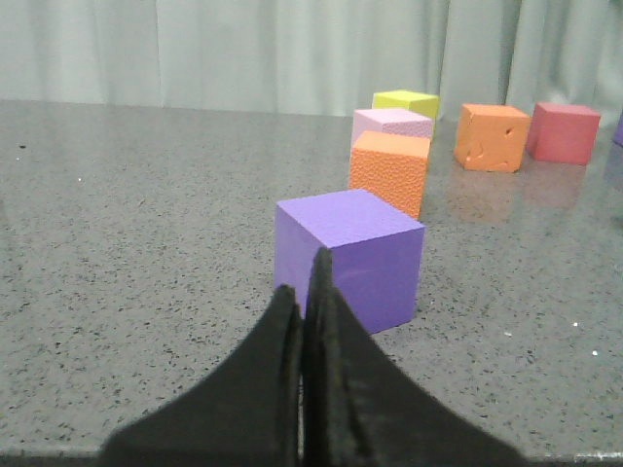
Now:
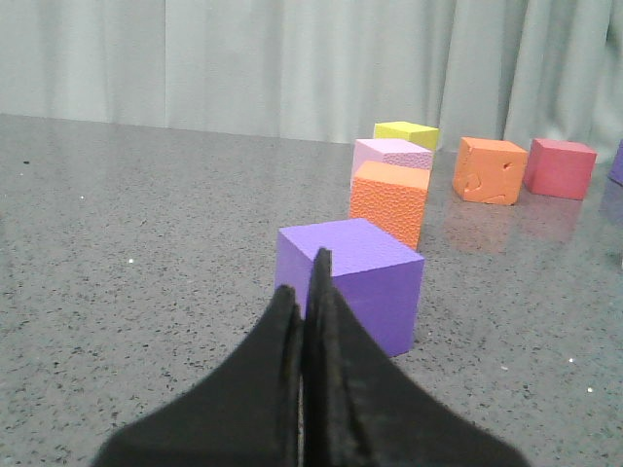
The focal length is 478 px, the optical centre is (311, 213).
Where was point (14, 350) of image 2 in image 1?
[15, 332]
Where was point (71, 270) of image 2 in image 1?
[70, 252]
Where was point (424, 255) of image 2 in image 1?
[426, 224]
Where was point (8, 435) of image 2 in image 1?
[11, 415]
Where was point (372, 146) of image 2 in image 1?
[371, 116]
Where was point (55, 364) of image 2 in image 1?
[57, 344]
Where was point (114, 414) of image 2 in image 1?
[117, 392]
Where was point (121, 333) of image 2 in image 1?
[122, 312]
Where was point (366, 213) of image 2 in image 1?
[366, 185]
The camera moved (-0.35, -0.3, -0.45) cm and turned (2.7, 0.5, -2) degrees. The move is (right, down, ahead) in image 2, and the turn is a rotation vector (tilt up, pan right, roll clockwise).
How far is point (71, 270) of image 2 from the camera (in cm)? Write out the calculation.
Match in image 1: (70, 252)
Lens distortion: small
With the camera's turn undone = (70, 252) rotated by (-2.7, -0.5, 2) degrees = (62, 266)
Disparity in x = 62 − 71 = -9 px, too small to triangulate
Depth ≈ 32.8 cm
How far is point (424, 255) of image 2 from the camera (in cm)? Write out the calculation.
Match in image 1: (426, 224)
Lens distortion: small
With the camera's turn undone = (426, 224) rotated by (-2.7, -0.5, 2) degrees = (421, 250)
Disparity in y = 250 − 255 = -5 px, too small to triangulate
Depth ≈ 39.9 cm
